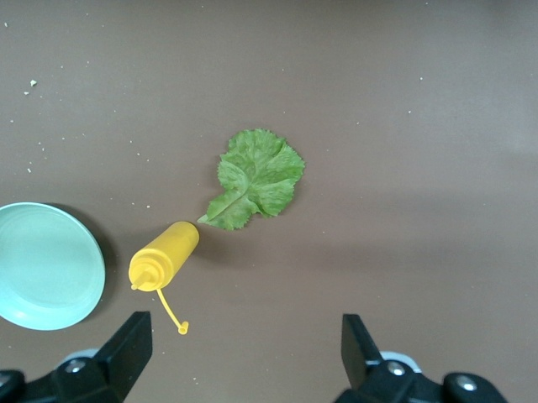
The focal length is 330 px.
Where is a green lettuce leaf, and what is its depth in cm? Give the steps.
Position in the image: (261, 170)
Edge pixels: (239, 228), (272, 133)
Span in the image = √((272 − 239)² + (228 − 133)²) = 101 px
Real span ≈ 14.4 cm
Distance = focal length × real span / span in the image = 330 × 14.4 / 101 = 47.0 cm
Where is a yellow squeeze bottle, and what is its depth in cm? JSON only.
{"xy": [157, 262], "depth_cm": 33.9}
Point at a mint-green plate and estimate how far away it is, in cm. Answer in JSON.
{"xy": [51, 258], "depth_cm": 49.2}
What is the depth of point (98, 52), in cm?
43.9
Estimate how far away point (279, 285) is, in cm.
49.9
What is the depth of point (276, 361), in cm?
52.4
